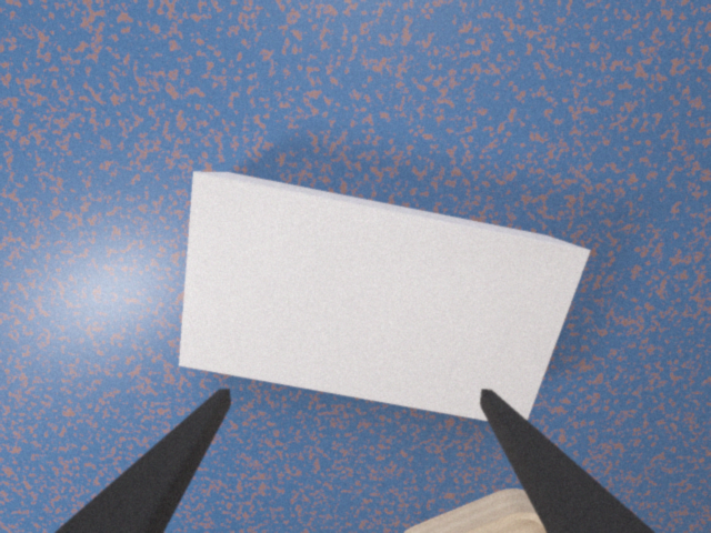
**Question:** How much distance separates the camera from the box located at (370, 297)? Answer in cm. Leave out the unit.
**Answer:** 19.1

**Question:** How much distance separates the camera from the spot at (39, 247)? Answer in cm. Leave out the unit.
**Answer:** 23.6

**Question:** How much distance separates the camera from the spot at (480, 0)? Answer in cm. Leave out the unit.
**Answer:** 19.6

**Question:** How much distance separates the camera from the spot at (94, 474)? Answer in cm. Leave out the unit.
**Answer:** 28.3

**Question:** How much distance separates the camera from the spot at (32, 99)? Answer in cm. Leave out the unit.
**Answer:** 21.3

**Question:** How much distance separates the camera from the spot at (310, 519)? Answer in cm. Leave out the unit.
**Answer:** 29.1

